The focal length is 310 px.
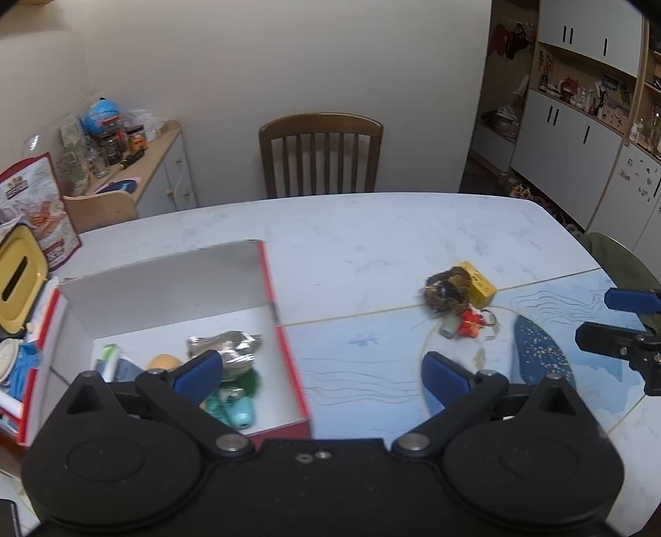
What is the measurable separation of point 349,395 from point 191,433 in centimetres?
27.7

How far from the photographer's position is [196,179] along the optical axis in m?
1.129

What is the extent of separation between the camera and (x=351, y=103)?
105.0 centimetres

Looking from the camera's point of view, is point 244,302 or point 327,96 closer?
point 244,302

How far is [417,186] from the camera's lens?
138.0 cm

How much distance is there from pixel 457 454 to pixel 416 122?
4.456 ft

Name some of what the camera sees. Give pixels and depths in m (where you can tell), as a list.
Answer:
- white marble counter [372,231]: 0.524 m
- brown ring-shaped trinket [446,289]
- red box [285,364]
- yellow block [479,283]: 0.399 m

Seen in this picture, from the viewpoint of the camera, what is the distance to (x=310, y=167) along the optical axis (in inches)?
44.35

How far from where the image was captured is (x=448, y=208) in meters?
0.594

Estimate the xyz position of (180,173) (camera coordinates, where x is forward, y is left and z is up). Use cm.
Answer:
(95.1, 50.6, 38.0)

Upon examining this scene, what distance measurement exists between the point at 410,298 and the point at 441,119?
111.1cm

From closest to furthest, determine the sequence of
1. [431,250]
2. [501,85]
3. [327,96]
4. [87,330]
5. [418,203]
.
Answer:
[87,330], [431,250], [418,203], [327,96], [501,85]

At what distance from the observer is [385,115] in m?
1.104

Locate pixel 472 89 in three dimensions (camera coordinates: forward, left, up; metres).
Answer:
(1.055, -0.658, 0.854)

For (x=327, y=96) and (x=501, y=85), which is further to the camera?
(x=501, y=85)

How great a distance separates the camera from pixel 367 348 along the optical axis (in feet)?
1.181

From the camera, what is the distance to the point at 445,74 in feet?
3.285

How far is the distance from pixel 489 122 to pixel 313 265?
9.631ft
